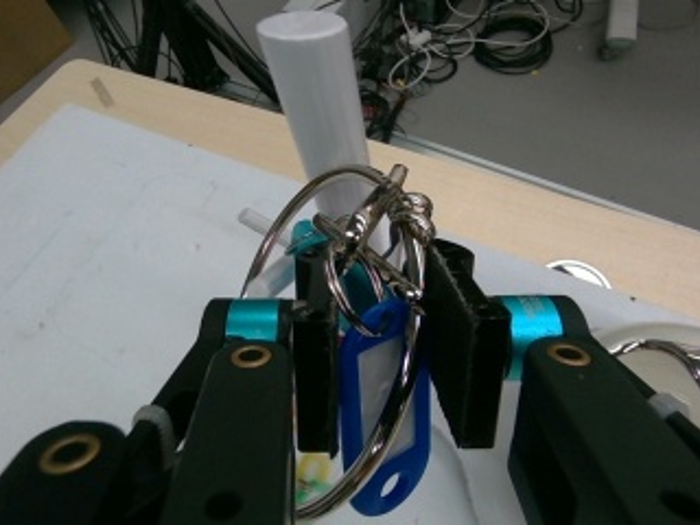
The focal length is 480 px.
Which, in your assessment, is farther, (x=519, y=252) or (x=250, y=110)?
(x=250, y=110)

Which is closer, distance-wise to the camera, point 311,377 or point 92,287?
point 311,377

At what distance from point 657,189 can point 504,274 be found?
96.7 cm

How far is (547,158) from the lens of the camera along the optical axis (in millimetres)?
1184

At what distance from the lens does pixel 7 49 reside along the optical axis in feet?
5.173

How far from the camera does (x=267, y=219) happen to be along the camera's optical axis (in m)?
0.401

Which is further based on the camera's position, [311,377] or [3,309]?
[3,309]

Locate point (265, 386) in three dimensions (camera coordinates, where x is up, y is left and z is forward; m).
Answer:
(-0.017, 0.011, 0.063)

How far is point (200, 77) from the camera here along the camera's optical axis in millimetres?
1402

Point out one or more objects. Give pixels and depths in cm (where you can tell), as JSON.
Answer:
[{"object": "blue tag", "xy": [370, 403], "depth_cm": 9.6}, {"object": "key ring", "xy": [348, 329]}]

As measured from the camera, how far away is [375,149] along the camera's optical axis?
0.448m

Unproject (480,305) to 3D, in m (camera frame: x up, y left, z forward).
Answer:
(-0.007, -0.022, 0.081)

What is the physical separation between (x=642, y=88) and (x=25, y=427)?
1.459m

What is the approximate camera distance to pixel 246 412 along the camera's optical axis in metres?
0.058

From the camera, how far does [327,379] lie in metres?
0.081

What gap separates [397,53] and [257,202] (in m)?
1.172

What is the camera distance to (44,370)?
1.190ft

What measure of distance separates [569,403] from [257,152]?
427 mm
